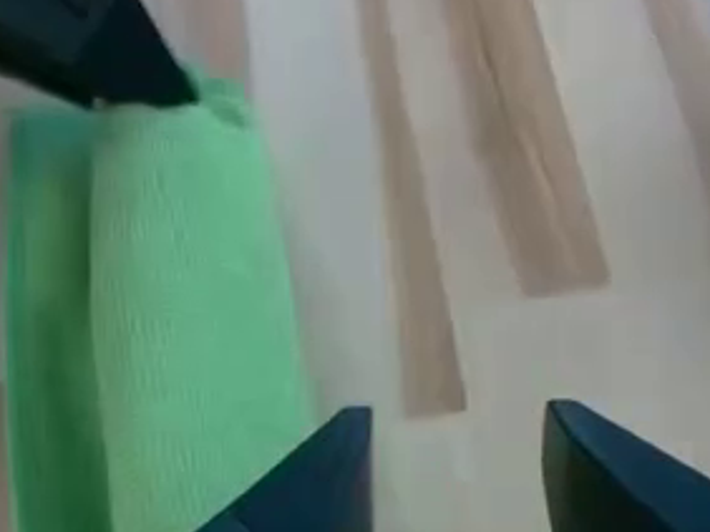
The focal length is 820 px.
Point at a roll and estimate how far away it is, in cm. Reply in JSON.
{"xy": [157, 341], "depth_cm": 19.1}
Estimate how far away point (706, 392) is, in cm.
20.4
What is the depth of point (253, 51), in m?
0.252
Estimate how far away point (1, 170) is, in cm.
23.9
